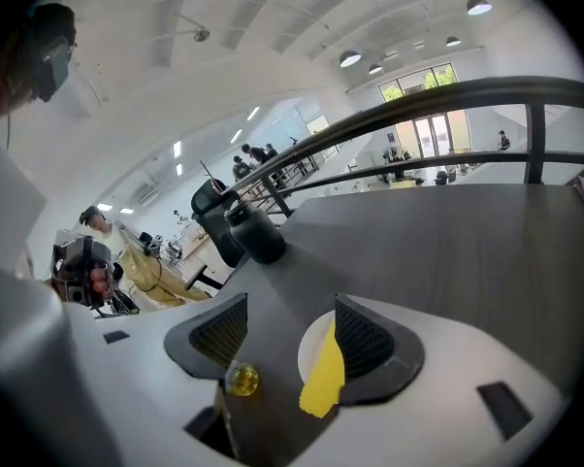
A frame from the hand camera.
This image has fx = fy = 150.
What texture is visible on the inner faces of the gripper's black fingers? Fine parallel ridges
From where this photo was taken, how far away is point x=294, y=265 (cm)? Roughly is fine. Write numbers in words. Forty-one centimetres
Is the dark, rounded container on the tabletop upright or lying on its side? The dark container is standing upright.
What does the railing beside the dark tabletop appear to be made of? The railing appears to be made of metal.
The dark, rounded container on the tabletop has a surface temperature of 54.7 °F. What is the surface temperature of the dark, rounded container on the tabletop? The surface temperature of the container is 54.7 °F.
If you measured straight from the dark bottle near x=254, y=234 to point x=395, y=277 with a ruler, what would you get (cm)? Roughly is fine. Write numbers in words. Thirty-seven centimetres
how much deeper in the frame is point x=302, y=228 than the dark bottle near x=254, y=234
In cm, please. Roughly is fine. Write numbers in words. Eleven centimetres
